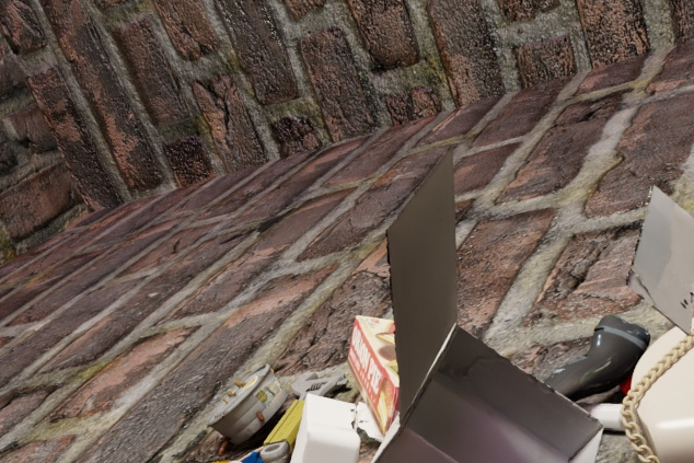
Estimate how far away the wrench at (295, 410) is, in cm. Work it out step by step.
Edges: (325, 375), (265, 444)
True span parallel to the image plane ~ 10.9 cm
Apparent span = sqrt((325 - 265)**2 + (444 - 375)**2) = 91 px
Focal length ~ 1000 px
Distance from the camera = focal length * true span / apparent span = 1000 * 10.9 / 91 = 119.8 cm
